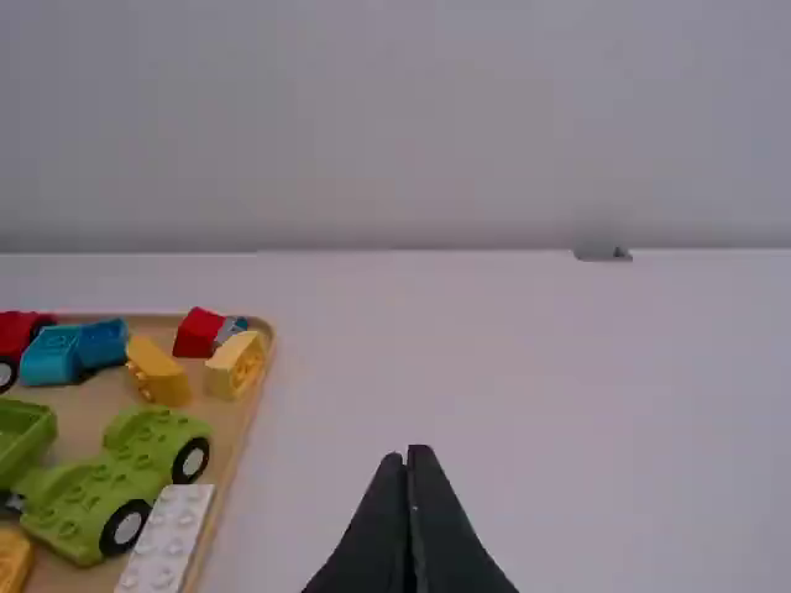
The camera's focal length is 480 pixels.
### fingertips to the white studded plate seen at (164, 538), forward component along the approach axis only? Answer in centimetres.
10.6cm

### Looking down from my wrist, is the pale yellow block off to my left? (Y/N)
Y

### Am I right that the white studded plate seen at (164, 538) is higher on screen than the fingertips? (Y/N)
N

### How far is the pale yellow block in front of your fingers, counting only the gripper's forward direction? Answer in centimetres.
22.6cm

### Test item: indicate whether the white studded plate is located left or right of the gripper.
Left

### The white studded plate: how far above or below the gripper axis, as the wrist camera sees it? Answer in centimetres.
Down: 15.7cm

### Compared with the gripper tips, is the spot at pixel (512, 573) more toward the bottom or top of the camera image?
Bottom

